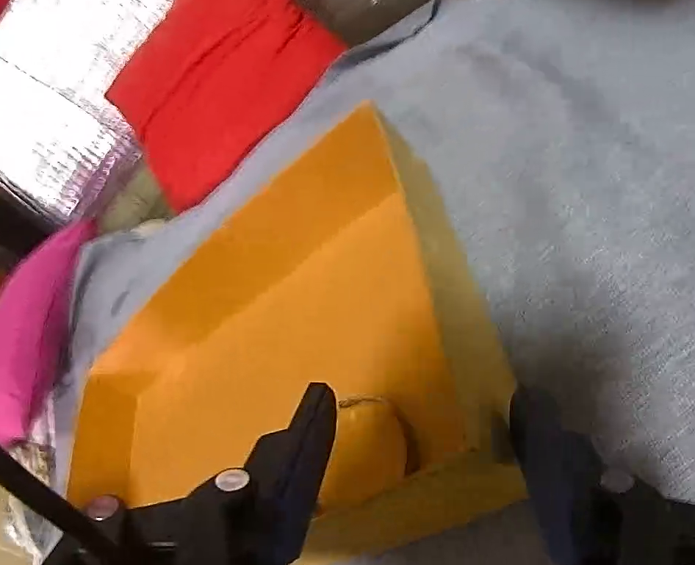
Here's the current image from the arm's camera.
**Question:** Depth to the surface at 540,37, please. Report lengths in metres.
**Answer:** 0.25 metres

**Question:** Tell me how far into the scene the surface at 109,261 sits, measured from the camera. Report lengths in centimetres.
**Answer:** 63 centimetres

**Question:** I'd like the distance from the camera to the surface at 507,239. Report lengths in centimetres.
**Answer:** 20 centimetres

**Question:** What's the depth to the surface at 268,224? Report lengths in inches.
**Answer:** 11 inches

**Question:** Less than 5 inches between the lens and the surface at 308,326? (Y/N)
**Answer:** N

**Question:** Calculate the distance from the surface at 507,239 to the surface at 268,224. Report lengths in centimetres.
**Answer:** 15 centimetres

